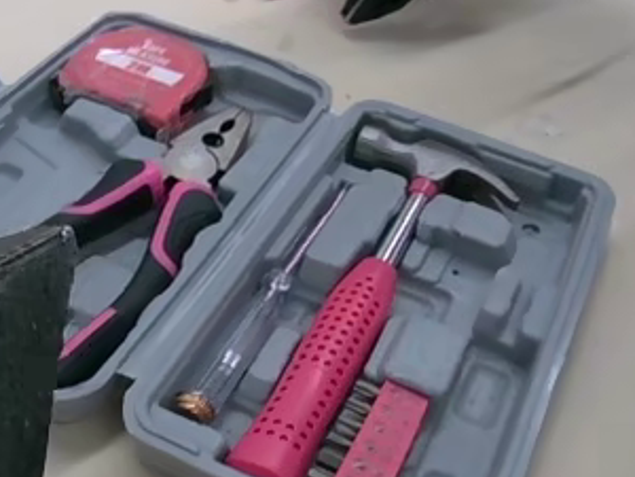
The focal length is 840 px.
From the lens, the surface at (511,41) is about 18.4 inches away.
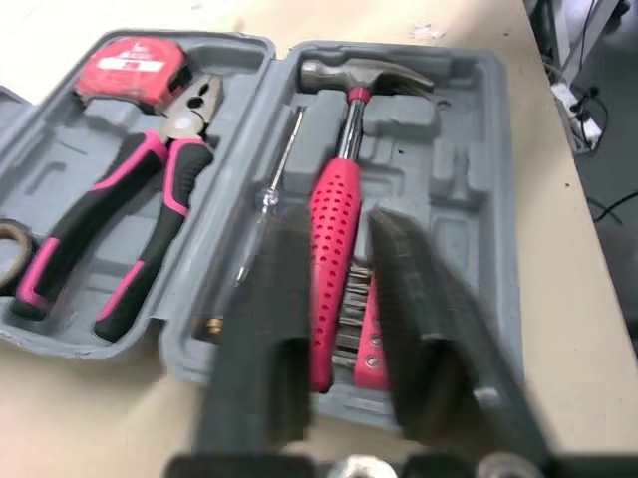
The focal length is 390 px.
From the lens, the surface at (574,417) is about 5.1 inches away.
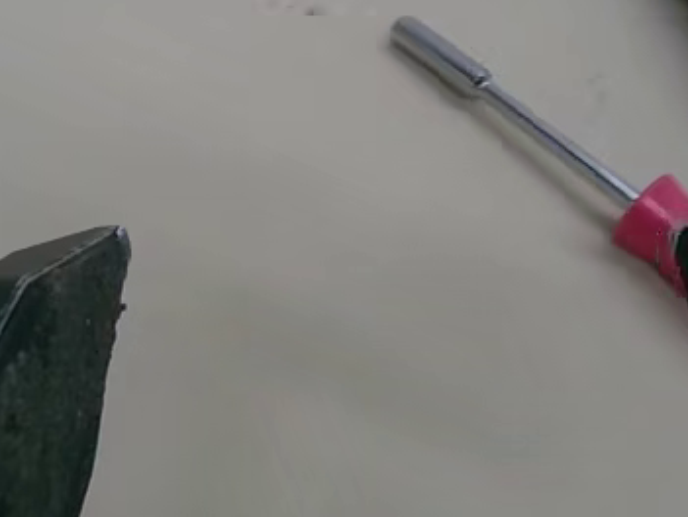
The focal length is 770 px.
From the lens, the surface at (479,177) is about 7.5 inches away.
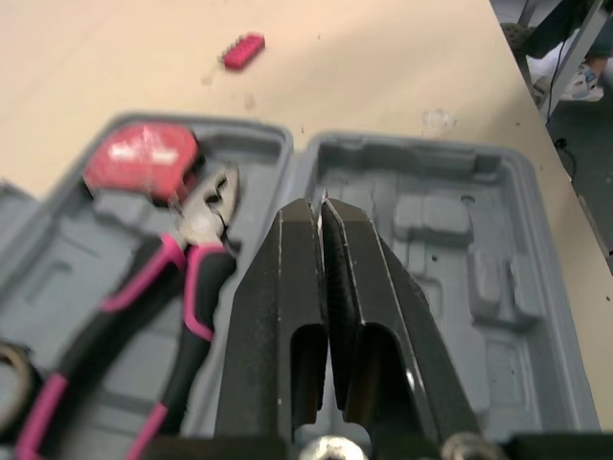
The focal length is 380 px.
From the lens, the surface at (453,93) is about 10.9 inches away.
